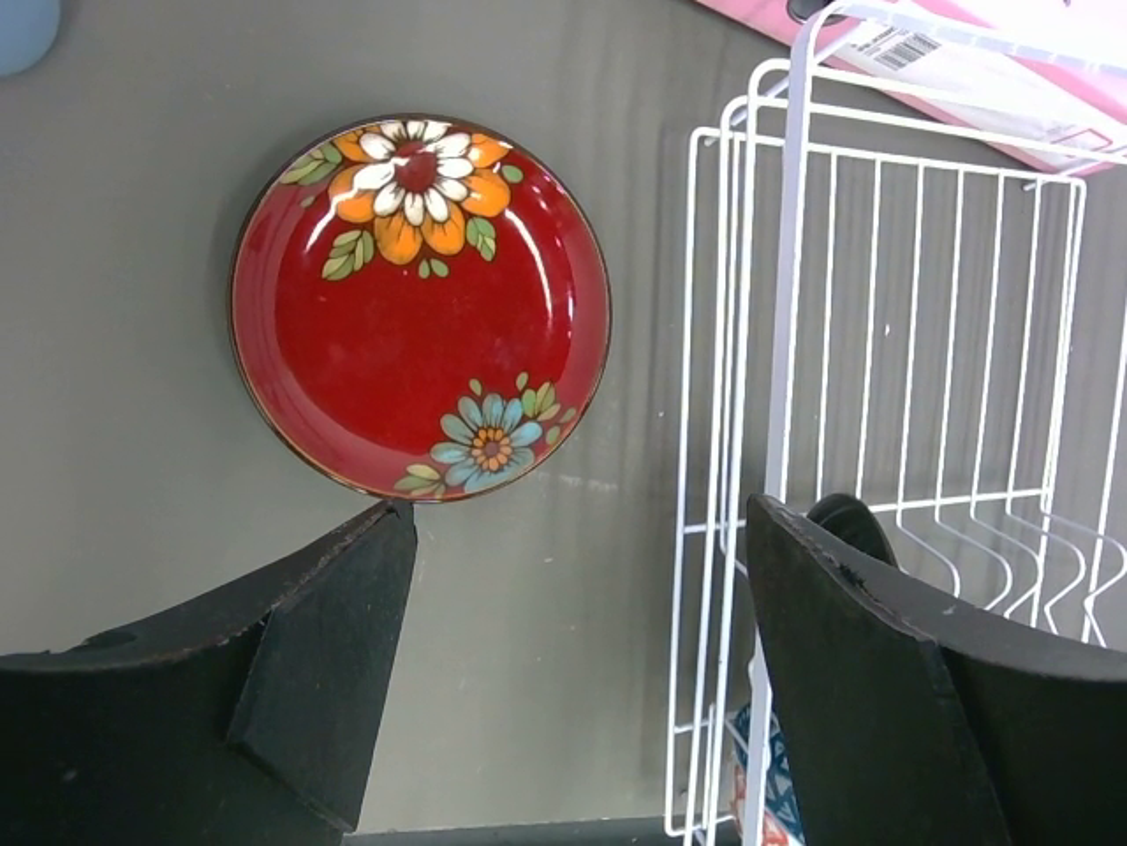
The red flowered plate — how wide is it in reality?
About 0.156 meters.
